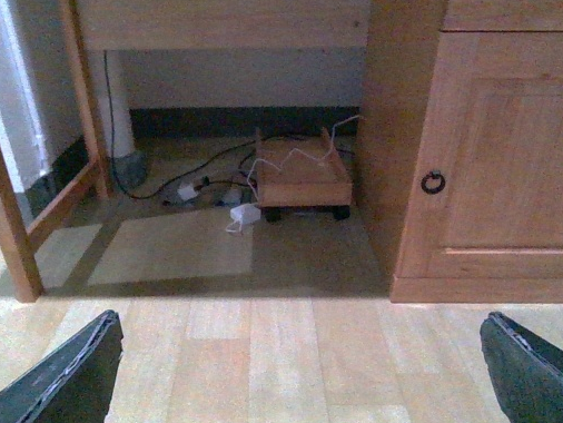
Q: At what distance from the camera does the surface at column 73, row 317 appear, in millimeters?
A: around 866 mm
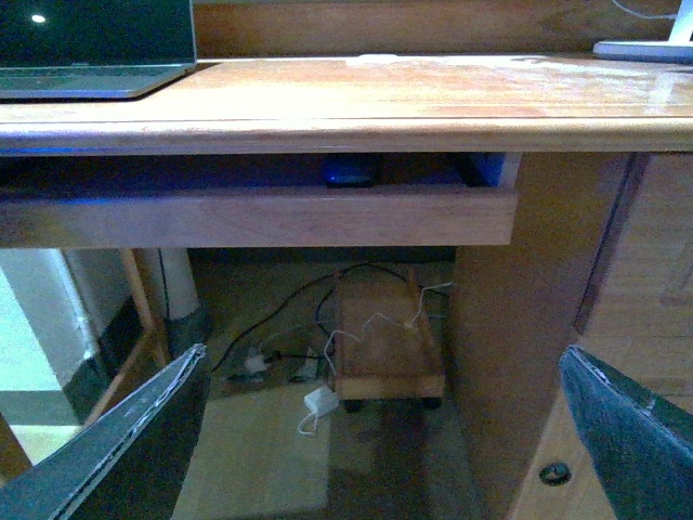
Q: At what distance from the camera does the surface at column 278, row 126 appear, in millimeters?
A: around 337 mm
